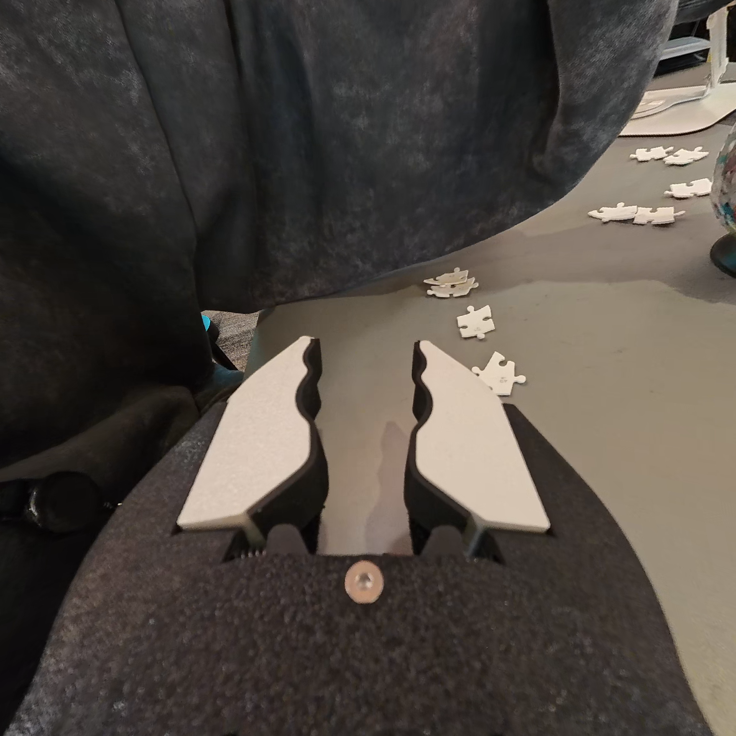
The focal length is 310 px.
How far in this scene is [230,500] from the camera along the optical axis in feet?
0.211

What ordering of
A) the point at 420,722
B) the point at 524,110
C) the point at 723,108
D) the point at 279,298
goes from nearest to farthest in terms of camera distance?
1. the point at 420,722
2. the point at 524,110
3. the point at 279,298
4. the point at 723,108

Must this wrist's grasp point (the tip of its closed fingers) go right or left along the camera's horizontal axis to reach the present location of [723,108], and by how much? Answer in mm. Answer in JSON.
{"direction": "right", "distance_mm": 433}

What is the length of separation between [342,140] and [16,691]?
1.142 ft

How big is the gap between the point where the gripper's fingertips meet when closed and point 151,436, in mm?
203

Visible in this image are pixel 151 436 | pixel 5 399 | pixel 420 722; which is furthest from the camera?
pixel 151 436

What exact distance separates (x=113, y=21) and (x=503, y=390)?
281 millimetres

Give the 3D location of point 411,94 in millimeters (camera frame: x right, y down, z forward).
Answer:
(27, -169, 190)

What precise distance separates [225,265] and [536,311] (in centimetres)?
25.5

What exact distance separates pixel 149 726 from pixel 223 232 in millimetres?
253

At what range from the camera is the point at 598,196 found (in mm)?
330

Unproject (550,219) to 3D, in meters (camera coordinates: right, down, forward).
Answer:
(0.193, -0.156, 0.326)

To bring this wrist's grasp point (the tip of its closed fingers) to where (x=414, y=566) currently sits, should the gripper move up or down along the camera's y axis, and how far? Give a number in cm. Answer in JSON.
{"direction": "down", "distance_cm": 4.3}

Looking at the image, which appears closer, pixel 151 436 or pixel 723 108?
pixel 151 436

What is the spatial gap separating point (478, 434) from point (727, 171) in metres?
0.264

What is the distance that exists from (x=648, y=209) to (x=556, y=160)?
0.168m

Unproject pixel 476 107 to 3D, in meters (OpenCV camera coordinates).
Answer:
(0.069, -0.166, 0.197)

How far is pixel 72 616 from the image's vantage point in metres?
0.048

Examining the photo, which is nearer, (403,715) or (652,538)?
(403,715)

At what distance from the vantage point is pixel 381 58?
0.587ft

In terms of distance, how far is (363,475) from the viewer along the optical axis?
0.629 feet

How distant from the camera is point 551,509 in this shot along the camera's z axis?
64mm

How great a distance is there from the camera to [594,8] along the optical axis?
0.147 m

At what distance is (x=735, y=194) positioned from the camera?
190mm

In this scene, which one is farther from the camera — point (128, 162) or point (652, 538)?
point (128, 162)

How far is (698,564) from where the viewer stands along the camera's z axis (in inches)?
4.90

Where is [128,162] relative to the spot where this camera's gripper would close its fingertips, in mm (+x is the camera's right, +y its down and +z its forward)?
(-132, -104, 28)
